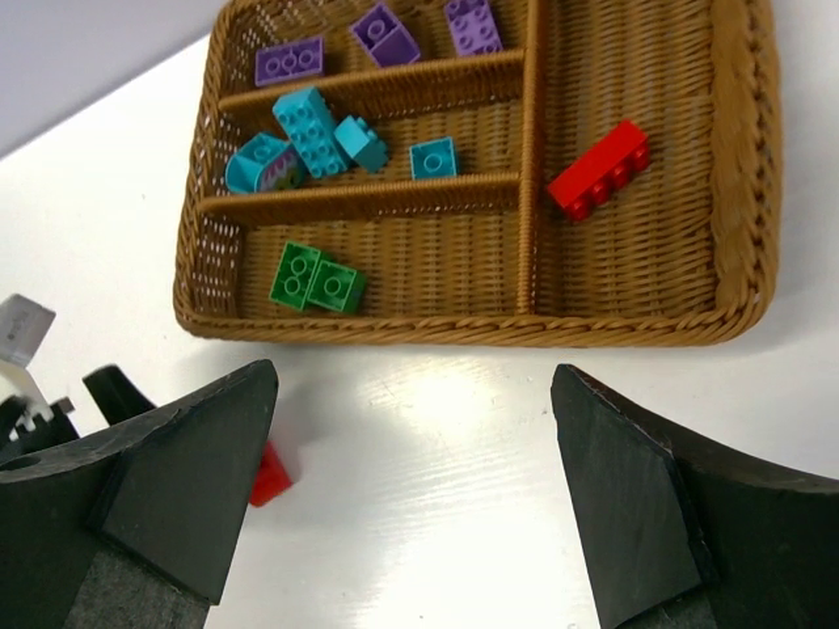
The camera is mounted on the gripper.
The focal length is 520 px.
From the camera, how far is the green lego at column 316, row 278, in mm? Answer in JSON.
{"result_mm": 376}
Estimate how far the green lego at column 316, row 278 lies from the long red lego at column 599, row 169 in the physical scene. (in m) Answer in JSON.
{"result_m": 0.206}
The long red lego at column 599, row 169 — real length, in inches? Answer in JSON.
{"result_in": 2.6}
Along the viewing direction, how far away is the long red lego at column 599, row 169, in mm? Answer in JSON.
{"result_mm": 314}
